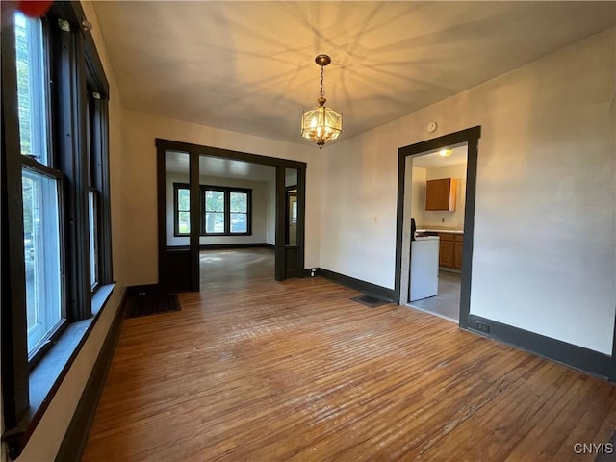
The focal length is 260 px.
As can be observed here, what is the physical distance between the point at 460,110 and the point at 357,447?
3.38 m

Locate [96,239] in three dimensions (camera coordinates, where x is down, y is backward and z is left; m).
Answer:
(0.07, -2.28, 1.87)

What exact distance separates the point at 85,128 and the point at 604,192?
3746 millimetres

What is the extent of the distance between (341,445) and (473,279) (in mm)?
2301

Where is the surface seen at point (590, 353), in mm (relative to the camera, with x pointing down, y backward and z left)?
(996, -2086, -2292)

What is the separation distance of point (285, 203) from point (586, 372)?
4441 millimetres

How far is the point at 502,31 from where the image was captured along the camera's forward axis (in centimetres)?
201

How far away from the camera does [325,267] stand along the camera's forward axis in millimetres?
5293

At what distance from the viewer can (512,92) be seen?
8.32 ft

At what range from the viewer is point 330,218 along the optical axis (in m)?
5.20

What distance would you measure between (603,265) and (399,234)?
1.97 metres

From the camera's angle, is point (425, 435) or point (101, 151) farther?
point (101, 151)

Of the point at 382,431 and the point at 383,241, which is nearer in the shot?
the point at 382,431

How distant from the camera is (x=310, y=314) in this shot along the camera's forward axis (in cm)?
328

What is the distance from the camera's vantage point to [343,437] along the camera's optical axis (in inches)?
56.9

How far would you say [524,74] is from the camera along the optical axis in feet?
8.05

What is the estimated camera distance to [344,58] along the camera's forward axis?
7.65ft

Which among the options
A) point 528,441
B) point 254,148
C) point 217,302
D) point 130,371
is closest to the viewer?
point 528,441

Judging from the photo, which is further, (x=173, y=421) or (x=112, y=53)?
(x=112, y=53)

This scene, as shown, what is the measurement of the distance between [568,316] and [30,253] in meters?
3.67

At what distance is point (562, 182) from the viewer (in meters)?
2.23

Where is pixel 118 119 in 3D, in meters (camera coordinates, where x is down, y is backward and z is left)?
(-1.37, -3.16, 2.32)

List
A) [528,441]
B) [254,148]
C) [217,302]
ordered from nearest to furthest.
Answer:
[528,441], [217,302], [254,148]
